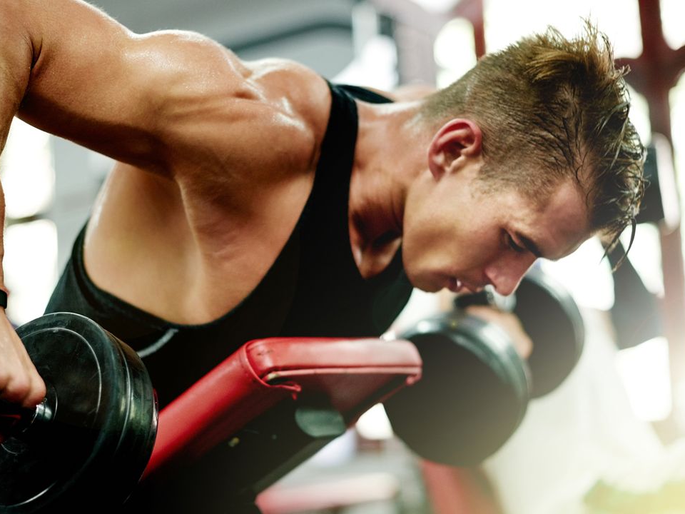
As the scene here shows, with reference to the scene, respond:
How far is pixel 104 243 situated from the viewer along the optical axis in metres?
1.07

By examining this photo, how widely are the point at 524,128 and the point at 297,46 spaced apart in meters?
3.50

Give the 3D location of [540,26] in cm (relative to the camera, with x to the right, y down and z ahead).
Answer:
(32, -37, 116)

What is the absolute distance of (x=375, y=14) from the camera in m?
3.90

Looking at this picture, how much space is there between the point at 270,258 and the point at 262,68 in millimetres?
283

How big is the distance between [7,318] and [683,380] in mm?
2655

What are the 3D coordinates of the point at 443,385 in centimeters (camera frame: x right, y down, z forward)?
(20, 25, 141)

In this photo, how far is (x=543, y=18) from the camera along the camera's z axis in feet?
10.5

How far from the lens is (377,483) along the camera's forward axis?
144 inches

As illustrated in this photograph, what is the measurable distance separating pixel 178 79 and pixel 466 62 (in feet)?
8.98

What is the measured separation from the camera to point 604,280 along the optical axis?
246 centimetres

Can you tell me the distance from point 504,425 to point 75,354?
0.91m

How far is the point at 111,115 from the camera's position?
0.84 m

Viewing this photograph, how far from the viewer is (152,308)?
3.34 ft

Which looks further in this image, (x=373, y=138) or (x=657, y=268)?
(x=657, y=268)

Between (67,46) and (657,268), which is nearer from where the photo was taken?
(67,46)

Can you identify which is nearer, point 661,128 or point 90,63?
point 90,63

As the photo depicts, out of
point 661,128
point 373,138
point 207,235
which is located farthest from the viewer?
point 661,128

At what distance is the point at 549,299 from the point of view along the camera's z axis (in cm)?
161

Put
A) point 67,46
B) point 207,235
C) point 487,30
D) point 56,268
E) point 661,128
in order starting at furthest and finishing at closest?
point 56,268 > point 487,30 > point 661,128 > point 207,235 > point 67,46

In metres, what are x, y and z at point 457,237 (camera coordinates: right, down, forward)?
(0.18, -0.03, 1.10)

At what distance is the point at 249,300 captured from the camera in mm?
1003

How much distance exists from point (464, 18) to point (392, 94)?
2.21 meters
